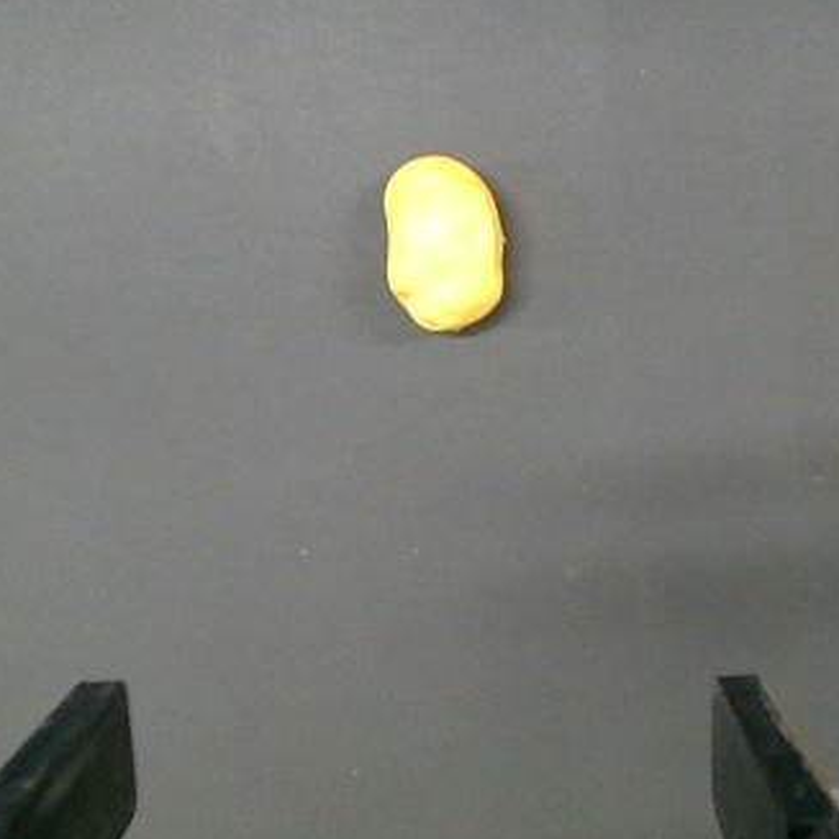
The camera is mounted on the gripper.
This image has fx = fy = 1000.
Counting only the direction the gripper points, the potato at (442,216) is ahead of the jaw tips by 0.362 metres.
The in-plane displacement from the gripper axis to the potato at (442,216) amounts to 0.014 metres left and 0.109 metres up.
